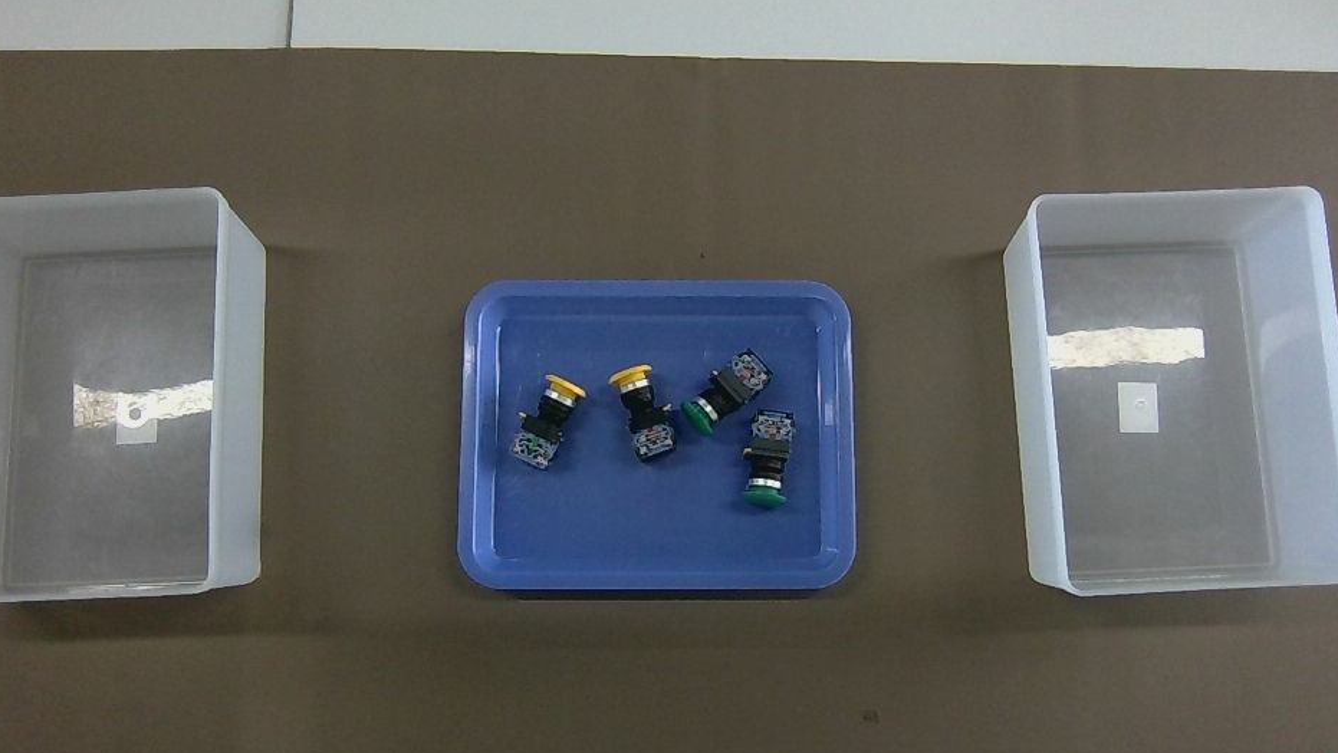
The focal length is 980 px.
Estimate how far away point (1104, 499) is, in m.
0.877
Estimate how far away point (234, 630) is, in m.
0.848
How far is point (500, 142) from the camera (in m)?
0.921
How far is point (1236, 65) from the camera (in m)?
0.934
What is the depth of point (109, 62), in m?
0.930
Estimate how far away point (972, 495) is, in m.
0.880
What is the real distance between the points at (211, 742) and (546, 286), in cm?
47.9
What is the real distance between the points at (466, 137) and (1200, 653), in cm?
80.8
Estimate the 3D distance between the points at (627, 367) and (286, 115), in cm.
40.6
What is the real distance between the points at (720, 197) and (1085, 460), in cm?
40.9
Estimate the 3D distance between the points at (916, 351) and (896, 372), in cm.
2.8
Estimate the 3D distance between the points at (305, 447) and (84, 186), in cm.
32.8
